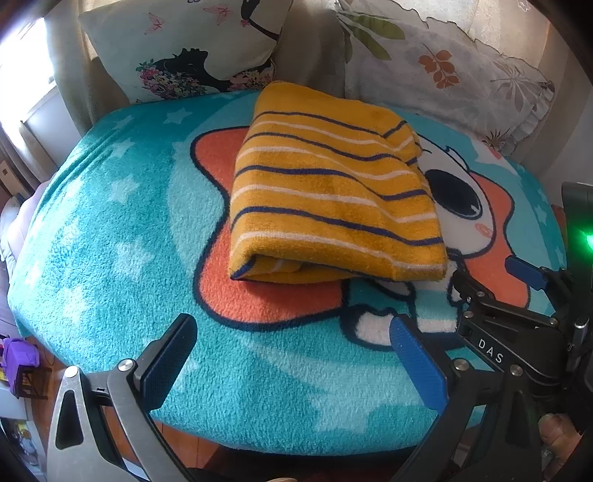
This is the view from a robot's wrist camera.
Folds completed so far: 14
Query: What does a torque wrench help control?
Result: How tightly a fastener is turned
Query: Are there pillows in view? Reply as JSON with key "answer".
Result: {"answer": "yes"}
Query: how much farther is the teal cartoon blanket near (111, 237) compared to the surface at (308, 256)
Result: Subtracting the depth of the surface at (308, 256) from that of the teal cartoon blanket near (111, 237) gives 5.6 centimetres.
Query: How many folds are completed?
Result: 14 folds
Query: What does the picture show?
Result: A folded mustard-yellow striped cloth lies on a teal cartoon blanket, with two grippers reaching in from the bottom and right.
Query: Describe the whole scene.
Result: A bed-like surface is covered by a plush teal blanket with stars and a cartoon character, and a folded striped cloth rests on it. Two pale patterned pillows sit at the back in front of beige fabric. Dark gripper jaws, some with blue pads, are in the foreground, and a purple item sits on a small stand at the left.
